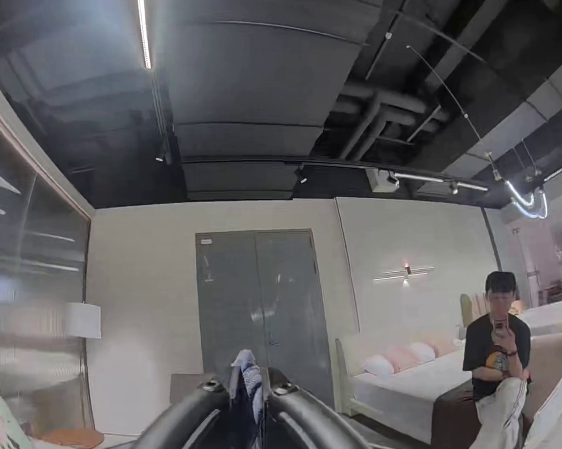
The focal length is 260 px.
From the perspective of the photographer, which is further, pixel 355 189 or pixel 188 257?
pixel 355 189

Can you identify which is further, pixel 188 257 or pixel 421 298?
pixel 421 298

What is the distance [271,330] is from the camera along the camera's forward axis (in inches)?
106.20

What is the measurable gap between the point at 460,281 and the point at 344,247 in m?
2.217

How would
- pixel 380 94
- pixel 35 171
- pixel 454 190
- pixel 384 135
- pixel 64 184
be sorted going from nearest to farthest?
pixel 35 171
pixel 64 184
pixel 380 94
pixel 454 190
pixel 384 135

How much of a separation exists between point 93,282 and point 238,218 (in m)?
1.925

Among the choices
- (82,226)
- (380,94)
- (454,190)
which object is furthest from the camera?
(454,190)

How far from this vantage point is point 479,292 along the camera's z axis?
3603mm

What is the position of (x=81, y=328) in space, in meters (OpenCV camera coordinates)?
(-1.646, 0.817, 1.587)

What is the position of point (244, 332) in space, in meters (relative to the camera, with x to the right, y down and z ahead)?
(-0.388, 1.170, 2.622)

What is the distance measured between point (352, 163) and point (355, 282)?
144.6cm

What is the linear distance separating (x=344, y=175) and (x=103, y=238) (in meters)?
3.435

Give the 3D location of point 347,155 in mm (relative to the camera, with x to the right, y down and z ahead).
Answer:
(997, -1040, 3779)

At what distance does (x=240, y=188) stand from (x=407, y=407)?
2.805 meters

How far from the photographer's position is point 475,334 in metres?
1.176

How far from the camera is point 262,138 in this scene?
2.323 m

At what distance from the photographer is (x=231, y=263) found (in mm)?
2909

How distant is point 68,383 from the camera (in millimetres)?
1543

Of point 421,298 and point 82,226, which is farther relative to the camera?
point 421,298

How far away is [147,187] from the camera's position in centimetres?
307.2

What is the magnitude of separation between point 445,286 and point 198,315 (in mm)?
3564

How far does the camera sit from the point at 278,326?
273.8 cm

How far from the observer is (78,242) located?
7.776ft
